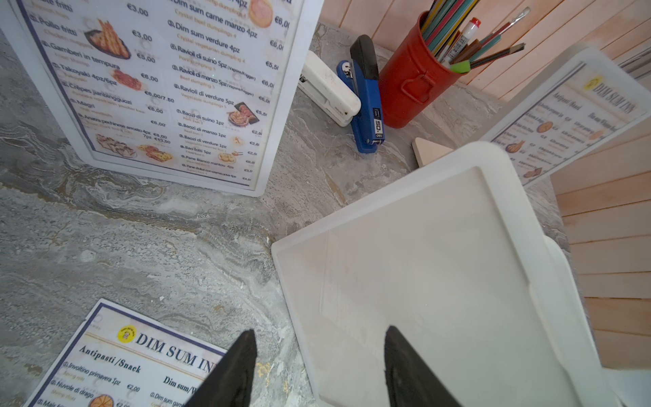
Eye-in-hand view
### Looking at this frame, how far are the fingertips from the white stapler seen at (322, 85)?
Approx. 295 mm.

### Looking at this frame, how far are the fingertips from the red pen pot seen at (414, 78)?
Approx. 321 mm.

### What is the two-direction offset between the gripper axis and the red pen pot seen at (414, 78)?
126 mm right, then 95 mm up.

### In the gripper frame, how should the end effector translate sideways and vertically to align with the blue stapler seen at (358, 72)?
56 mm right, then 103 mm up.

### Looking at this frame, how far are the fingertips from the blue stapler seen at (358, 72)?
Approx. 336 mm.

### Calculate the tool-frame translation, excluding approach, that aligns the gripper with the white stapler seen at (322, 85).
4 mm right, then 87 mm up.

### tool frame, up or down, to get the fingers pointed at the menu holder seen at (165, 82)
Up.

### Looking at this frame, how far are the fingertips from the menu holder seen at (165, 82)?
Approx. 179 mm.

